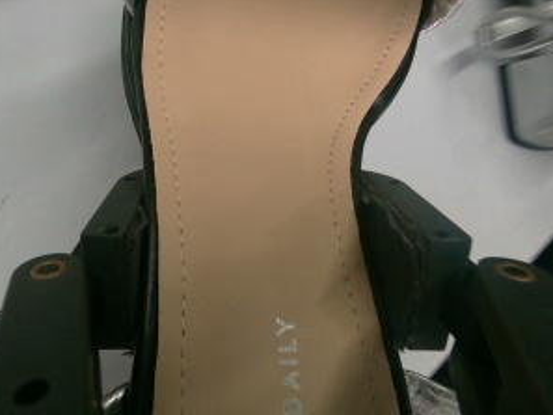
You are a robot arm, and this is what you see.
(1) Depth to the spot at pixel x=540, y=13, please. Report lengths in cm.
Solution: 20.3
(2) quick check: the spot at pixel x=274, y=213 or the spot at pixel x=494, y=51 closer to cam?
Solution: spot at pixel x=274, y=213
(3) Is the spot at pixel x=447, y=285 at less than 3.3 cm from the camera?
Solution: Nope
(4) Compute the depth of the spot at pixel x=82, y=56 in camera coordinates. Report lengths in cm.
Solution: 14.5
(5) What's the camera depth reading for the spot at pixel x=339, y=110? Report lengths in cm.
Solution: 10.0
(6) Is the gap between the camera and the spot at pixel x=276, y=103 smaller than 20 cm?
Solution: Yep
